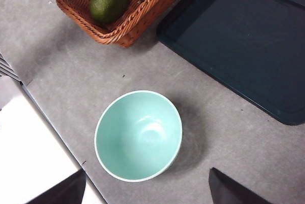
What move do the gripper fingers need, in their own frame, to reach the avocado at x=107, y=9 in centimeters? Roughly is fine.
7 cm left, then 11 cm up, then 36 cm forward
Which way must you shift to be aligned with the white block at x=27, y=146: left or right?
left
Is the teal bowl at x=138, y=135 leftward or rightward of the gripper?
left
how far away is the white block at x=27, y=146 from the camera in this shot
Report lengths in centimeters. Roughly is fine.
roughly 42 cm
